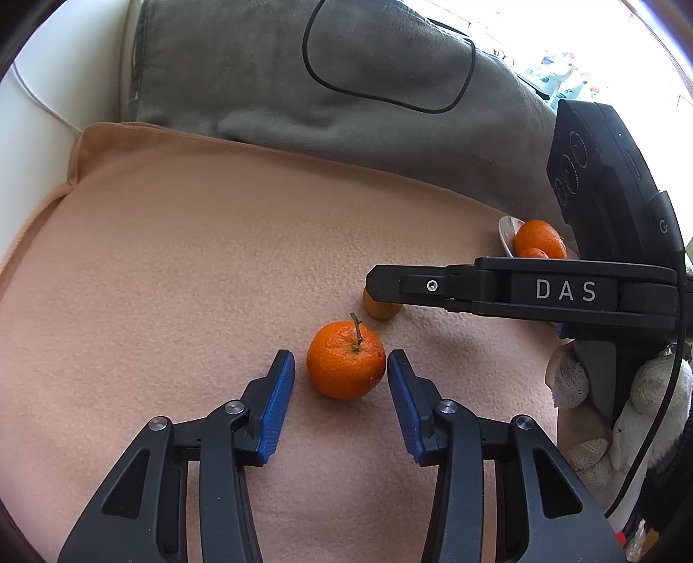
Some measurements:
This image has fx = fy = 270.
the orange mandarin width across = 3.5 centimetres
depth at the orange mandarin = 10.8 centimetres
closest between the grey cushion and the peach blanket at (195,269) = The peach blanket
